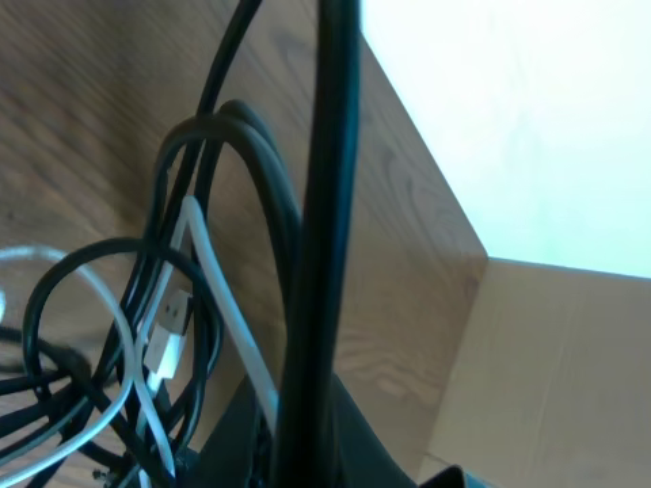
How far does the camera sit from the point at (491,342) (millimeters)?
885 millimeters
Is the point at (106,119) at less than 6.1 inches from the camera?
no
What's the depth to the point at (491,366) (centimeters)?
86.3 centimeters
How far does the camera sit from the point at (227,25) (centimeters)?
36.7 centimeters
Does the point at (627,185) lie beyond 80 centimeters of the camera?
no
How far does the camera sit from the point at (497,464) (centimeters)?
78.5 centimeters
